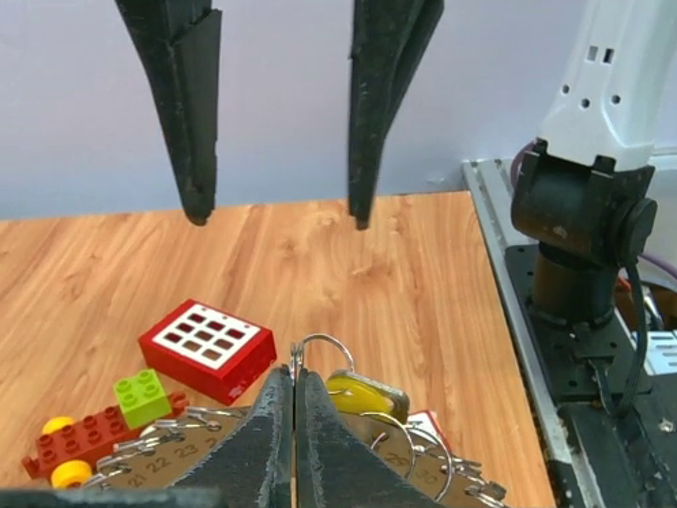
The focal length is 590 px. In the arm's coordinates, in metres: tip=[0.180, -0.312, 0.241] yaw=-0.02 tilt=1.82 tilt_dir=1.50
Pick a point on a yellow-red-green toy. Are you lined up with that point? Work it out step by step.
Yellow-red-green toy: pixel (102, 428)
Where the gripper would land if it went straight down: below the image
Offset right in the image ≈ -0.172 m
Offset up in the image ≈ 0.181 m
Image right, in the arm's axes = (cos(yaw), sin(yaw)) = (cos(-0.02), sin(-0.02)) = (1.000, -0.020)
Image up, in the arm's axes = (-sin(yaw), cos(yaw)) = (0.020, 1.000)
Move = offset right × image right + offset up × image up = -0.172 × (1.000, -0.020) + 0.181 × (0.020, 1.000) = (-0.168, 0.184) m
New position = tip + move = (0.180, -0.312) + (-0.168, 0.184) = (0.012, -0.128) m
Distance to move = √((-0.168)² + 0.184²) = 0.249 m
Lined up (within 0.02 m)? 0.249 ≥ 0.02, so no
